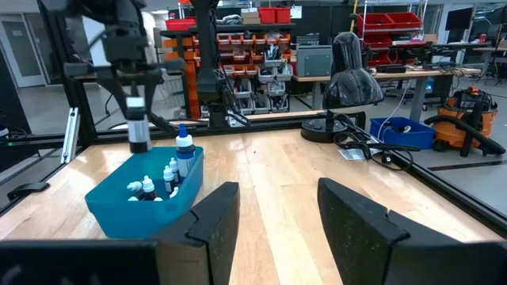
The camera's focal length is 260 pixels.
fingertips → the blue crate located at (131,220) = 0.30 meters
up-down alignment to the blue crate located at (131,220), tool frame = 0.16 meters down
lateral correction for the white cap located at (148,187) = left
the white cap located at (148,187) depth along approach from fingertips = 0.25 meters
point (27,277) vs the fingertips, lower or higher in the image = lower
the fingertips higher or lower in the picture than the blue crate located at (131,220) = higher
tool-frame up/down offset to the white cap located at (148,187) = 0.15 meters down
